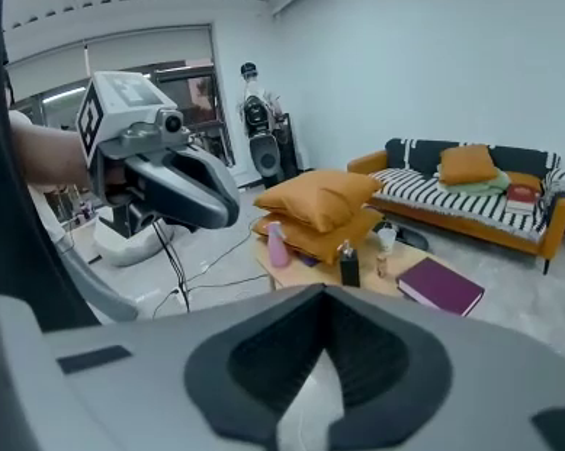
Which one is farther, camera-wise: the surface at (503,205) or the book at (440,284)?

the surface at (503,205)

